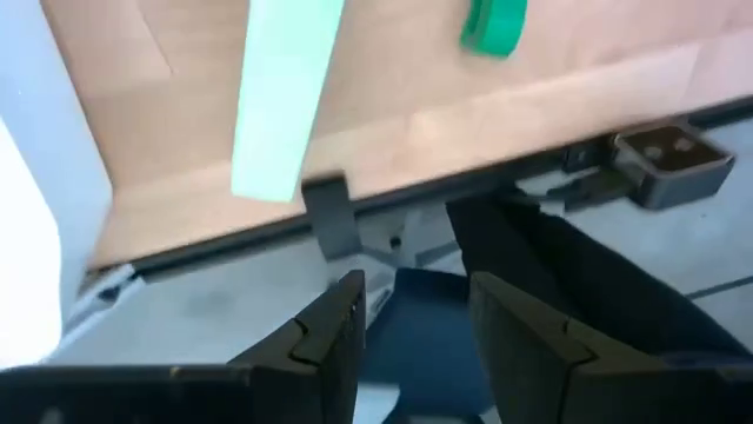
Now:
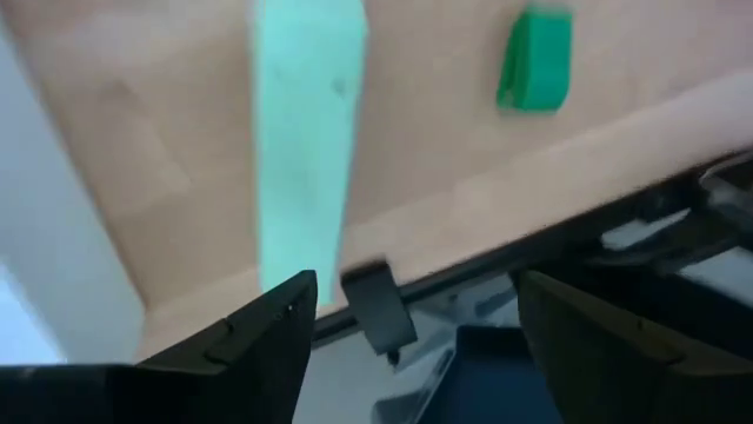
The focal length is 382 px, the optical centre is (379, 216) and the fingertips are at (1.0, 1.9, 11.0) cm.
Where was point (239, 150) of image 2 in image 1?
[222, 48]
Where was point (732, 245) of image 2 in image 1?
[622, 195]
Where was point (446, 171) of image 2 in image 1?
[406, 99]
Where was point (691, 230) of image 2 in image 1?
[596, 181]
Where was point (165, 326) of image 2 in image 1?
[130, 210]
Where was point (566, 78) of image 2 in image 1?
[519, 28]
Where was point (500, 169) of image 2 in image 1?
[454, 104]
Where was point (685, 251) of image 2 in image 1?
[589, 197]
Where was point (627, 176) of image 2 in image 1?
[558, 129]
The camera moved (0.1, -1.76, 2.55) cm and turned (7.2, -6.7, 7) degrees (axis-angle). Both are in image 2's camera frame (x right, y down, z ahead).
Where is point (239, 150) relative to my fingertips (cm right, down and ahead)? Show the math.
Match in image 1: (222, 48)
Lens distortion: small
Without the rotation = (222, 48) rotated by (-7.2, 6.7, -7) degrees = (263, 124)
Parallax in y = 124 - 150 = -26 px
Pixels from centre = 124 - 216 = -92 px
Depth = (focal length · move down - pixels from centre · move ahead) / parallax = (382 · (-1.76) - (-92) · 2.55) / (-26) = (-672.32 - (-234.6)) / (-26) = -437.72 / (-26) = 16.8 cm
Right of the camera = (x - centre x) · depth / focal length = (239 - 379) · 16.8 / 382 = -6.2 cm
Down from the camera = (y - centre y) · depth / focal length = (150 - 216) · 16.8 / 382 = -2.9 cm
Offset = (right, down, depth) - fingertips = (-6.2, -2.9, 16.8) - (1.0, 1.9, 11.0) = (-7.2, -4.8, 5.8) cm
Between the fingers? no
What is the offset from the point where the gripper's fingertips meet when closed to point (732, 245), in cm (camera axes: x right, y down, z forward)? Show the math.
Match in image 1: (622, 195)
Lens distortion: small
Without the rotation = (622, 195) rotated by (-7.2, 6.7, -7) degrees = (687, 208)
Parallax in x = 687 - 732 = -45 px
Pixels from centre = 687 - 379 = 308 px
Depth = (focal length · move right - pixels from centre · move ahead) / parallax = (382 · 0.1 - 308 · 2.55) / (-45) = (38.2 - 785.4) / (-45) = -747.2 / (-45) = 16.6 cm
Right of the camera ≈ 15.6 cm
Down from the camera ≈ 1.3 cm
Offset = (right, down, depth) - fingertips = (15.6, 1.3, 16.6) - (1.0, 1.9, 11.0) = (14.6, -0.6, 5.6) cm
Between the fingers? no
